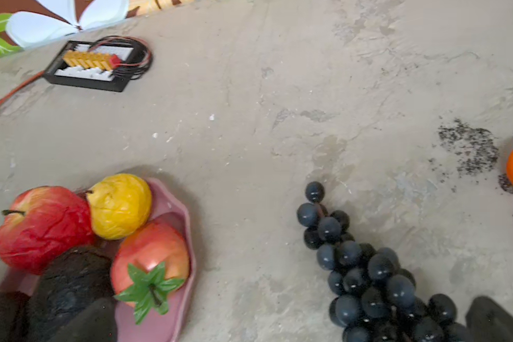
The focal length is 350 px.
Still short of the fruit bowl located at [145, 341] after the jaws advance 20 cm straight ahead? no
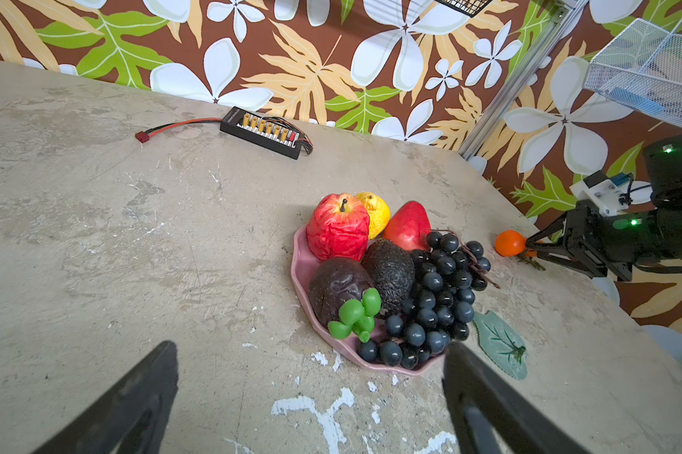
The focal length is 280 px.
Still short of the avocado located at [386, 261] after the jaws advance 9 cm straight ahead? yes
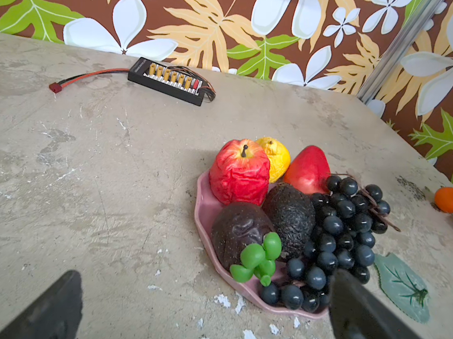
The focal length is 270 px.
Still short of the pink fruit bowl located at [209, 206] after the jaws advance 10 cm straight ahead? yes
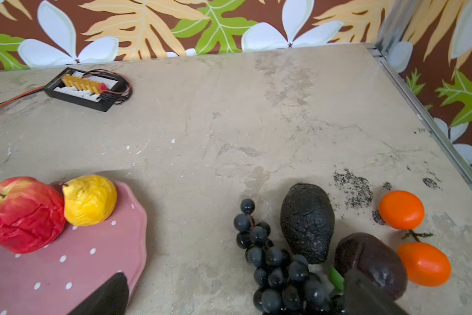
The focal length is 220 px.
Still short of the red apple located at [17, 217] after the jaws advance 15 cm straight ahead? no
